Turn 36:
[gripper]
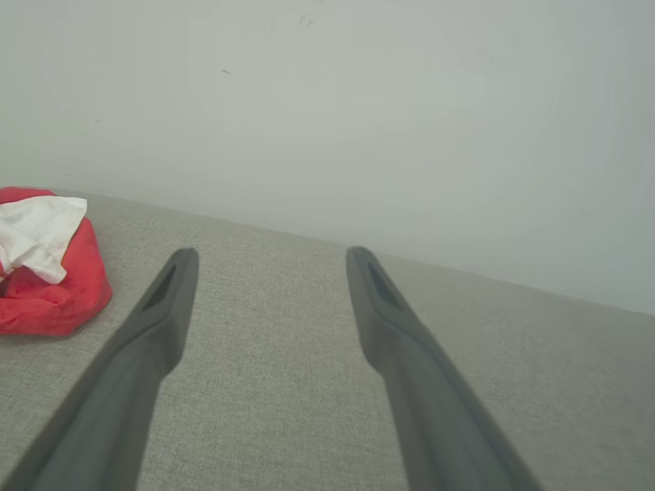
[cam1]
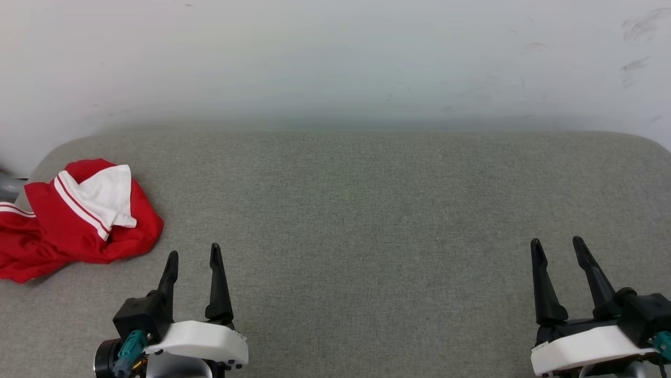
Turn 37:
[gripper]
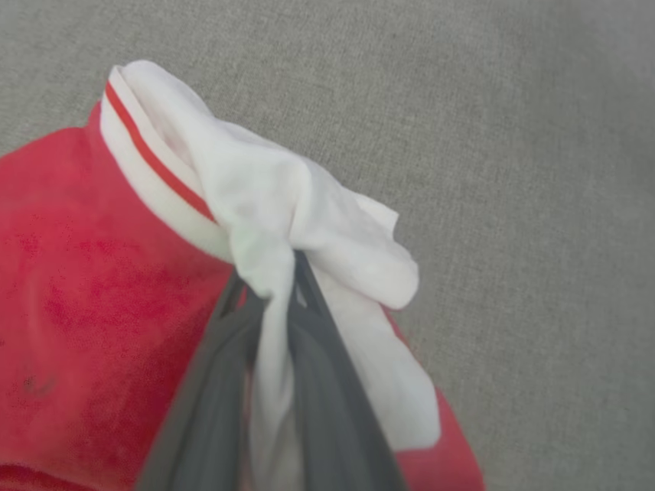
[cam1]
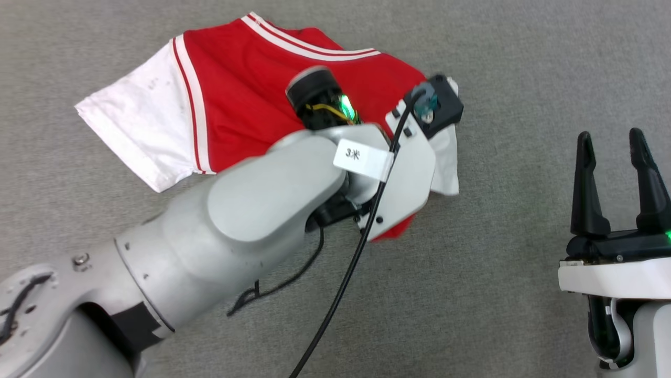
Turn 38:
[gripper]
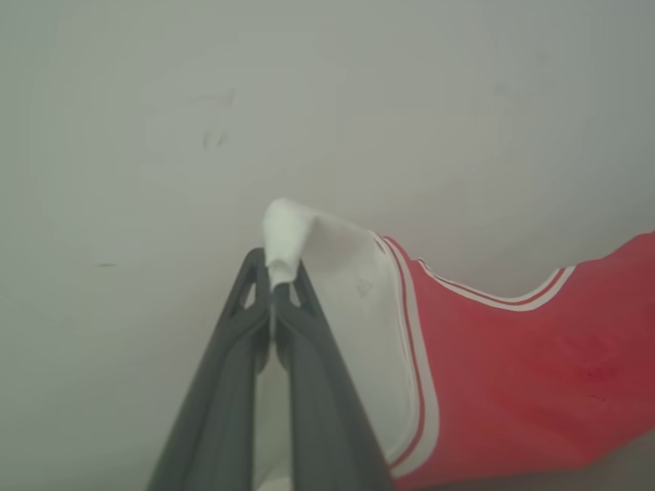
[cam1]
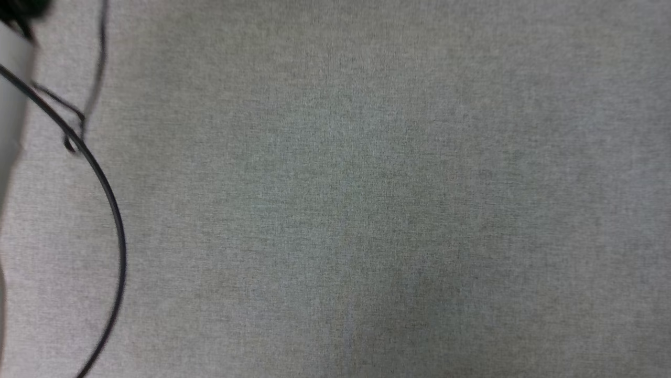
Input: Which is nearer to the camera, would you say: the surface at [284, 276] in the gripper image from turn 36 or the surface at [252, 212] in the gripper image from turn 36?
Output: the surface at [284, 276] in the gripper image from turn 36
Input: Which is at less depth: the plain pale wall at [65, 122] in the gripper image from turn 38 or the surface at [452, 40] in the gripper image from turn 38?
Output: the plain pale wall at [65, 122] in the gripper image from turn 38
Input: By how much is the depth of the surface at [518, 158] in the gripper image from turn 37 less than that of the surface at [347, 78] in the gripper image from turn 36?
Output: 37.7 centimeters
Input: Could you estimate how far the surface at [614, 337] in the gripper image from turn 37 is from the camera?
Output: around 18.7 centimeters
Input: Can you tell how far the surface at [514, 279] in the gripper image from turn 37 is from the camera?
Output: around 17.9 centimeters
